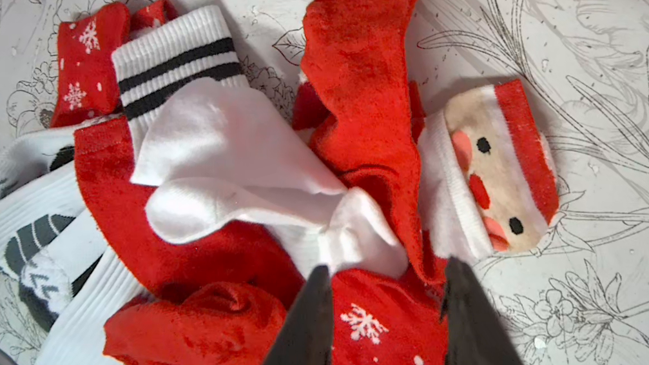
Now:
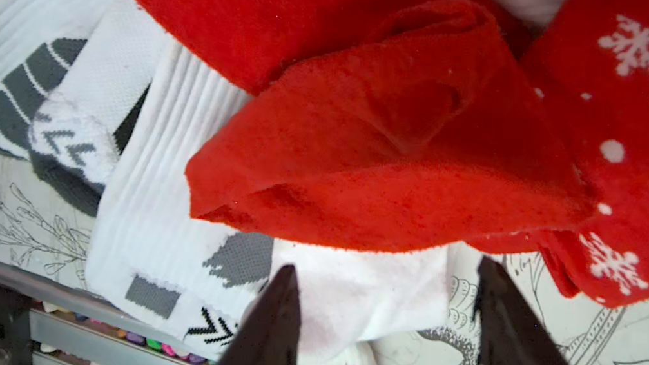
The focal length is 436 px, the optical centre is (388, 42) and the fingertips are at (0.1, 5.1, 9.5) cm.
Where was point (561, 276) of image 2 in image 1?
out of view
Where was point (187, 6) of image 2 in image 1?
[122, 236]
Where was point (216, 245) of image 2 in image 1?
out of view
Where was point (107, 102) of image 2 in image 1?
[73, 262]
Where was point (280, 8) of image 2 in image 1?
[170, 251]
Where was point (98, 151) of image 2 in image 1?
[59, 292]
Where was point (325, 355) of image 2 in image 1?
out of view
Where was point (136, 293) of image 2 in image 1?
out of view
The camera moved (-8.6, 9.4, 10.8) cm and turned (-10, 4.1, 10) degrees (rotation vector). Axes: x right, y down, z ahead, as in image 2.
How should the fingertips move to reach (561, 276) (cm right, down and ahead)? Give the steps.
In image 1: out of view, so can't triangulate
Depth ~ 16.0 cm
Right of the camera ~ 6.4 cm
Down from the camera ~ 8.0 cm
Offset = (right, down, depth) - fingertips = (6.4, 8.0, 16.0) - (0.1, 5.1, 9.5) = (6.3, 2.9, 6.5) cm
If I closed now, would that point be between the fingertips? no
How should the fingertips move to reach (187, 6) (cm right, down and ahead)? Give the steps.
In image 1: (122, 236)
Lens distortion: small, but non-square pixels can throw off triangulation
Depth ~ 13.9 cm
Right of the camera = (x - centre x) * depth / focal length = (187 - 388) * 13.9 / 436 = -6.4 cm
Down from the camera = (y - centre y) * depth / focal length = (6 - 42) * 13.9 / 436 = -1.1 cm
Offset = (right, down, depth) - fingertips = (-6.4, -1.1, 13.9) - (0.1, 5.1, 9.5) = (-6.5, -6.2, 4.4) cm
If I closed now, would that point be between the fingertips? no
